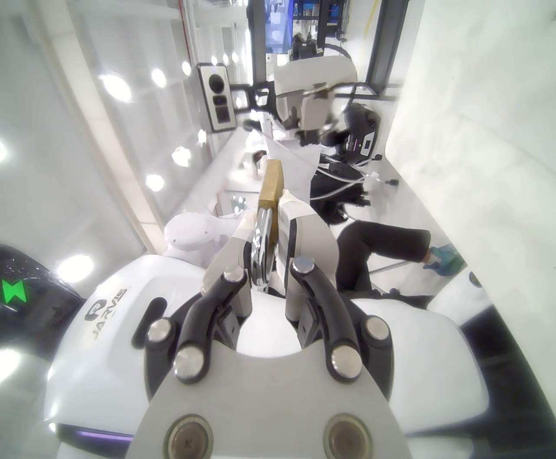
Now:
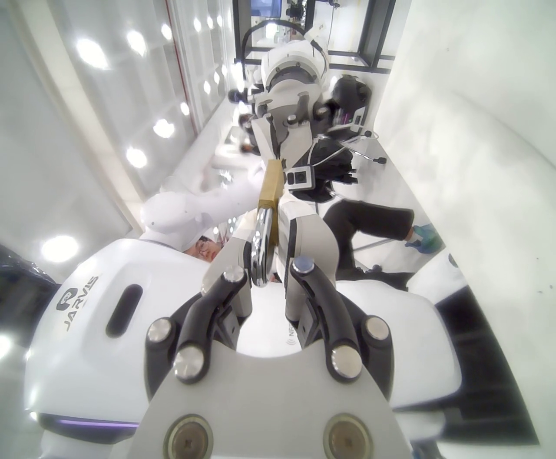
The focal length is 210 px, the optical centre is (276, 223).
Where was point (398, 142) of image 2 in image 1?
[410, 163]
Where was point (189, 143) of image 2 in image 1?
[204, 168]
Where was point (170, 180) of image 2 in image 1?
[185, 203]
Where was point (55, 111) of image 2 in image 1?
[82, 139]
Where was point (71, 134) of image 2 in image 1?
[95, 160]
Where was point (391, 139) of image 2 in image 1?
[402, 161]
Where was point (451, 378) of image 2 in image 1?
[477, 400]
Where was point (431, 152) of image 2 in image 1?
[443, 171]
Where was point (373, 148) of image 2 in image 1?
[385, 170]
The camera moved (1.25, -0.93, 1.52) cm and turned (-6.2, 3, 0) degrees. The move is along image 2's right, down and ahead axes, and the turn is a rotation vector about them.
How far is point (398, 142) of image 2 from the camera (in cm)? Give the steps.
Same point in image 1: (410, 163)
Lens distortion: small
Without the rotation = (410, 163) rotated by (6.2, -3, 0) degrees = (400, 140)
Disparity in x = 400 - 398 = 2 px, too small to triangulate
Estimated depth ≈ 37.6 cm
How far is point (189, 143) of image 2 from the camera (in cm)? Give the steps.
Same point in image 1: (204, 168)
Lens distortion: small
Without the rotation = (204, 168) rotated by (6.2, -3, 0) degrees = (189, 142)
Disparity in y = 142 - 143 = -1 px, too small to triangulate
Estimated depth ≈ 520.8 cm
